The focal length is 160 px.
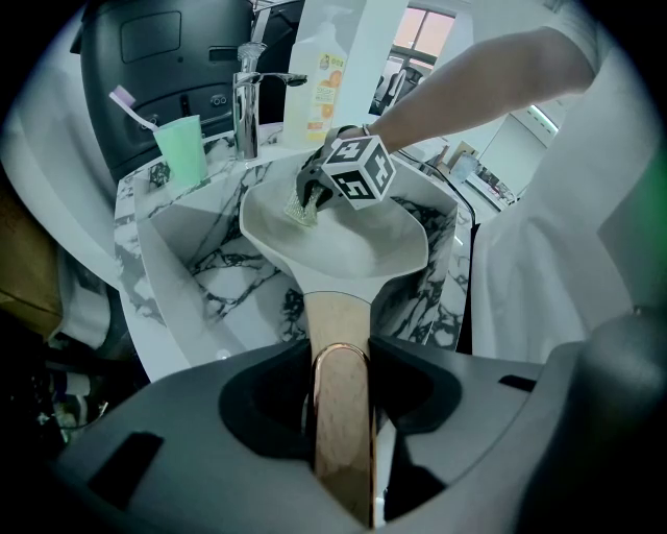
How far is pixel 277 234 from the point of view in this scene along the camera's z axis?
30.0 centimetres

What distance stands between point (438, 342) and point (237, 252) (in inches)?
13.21

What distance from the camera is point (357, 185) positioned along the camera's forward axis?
196 mm

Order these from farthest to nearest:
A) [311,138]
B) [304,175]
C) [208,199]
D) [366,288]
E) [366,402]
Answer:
1. [311,138]
2. [304,175]
3. [208,199]
4. [366,288]
5. [366,402]

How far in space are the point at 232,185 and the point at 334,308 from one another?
262 millimetres

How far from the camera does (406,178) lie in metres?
0.290

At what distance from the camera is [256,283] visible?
261mm

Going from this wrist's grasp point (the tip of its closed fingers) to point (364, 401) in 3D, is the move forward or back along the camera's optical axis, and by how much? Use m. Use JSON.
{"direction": "back", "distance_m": 0.042}

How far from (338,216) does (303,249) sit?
0.425 feet

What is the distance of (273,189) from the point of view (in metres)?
0.283

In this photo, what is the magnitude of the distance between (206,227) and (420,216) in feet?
1.403

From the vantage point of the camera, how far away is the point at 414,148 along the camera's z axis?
54.0cm

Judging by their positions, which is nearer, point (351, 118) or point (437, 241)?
point (437, 241)

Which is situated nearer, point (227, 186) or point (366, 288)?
point (366, 288)

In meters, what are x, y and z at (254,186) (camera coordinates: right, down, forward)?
(-0.140, -0.138, 0.244)

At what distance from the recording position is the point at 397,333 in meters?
0.147

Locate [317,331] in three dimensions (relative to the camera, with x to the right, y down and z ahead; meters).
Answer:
(-0.011, 0.044, 0.099)

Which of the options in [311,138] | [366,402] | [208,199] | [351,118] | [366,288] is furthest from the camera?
[351,118]

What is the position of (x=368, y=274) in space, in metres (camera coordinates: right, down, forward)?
(0.066, 0.020, 0.300)

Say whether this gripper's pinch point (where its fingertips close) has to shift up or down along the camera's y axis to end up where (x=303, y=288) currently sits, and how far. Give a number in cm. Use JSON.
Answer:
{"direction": "up", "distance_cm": 3.4}

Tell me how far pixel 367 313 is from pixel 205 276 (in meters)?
0.290

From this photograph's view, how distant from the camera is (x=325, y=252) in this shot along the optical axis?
31.7 centimetres

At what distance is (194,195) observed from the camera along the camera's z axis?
0.588 feet

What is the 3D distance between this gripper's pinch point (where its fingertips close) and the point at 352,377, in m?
0.033

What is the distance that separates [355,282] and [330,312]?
0.147 ft

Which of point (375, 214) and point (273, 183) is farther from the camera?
point (375, 214)

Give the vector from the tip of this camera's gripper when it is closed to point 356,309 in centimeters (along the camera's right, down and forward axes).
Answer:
(1.0, -1.8, 1.0)
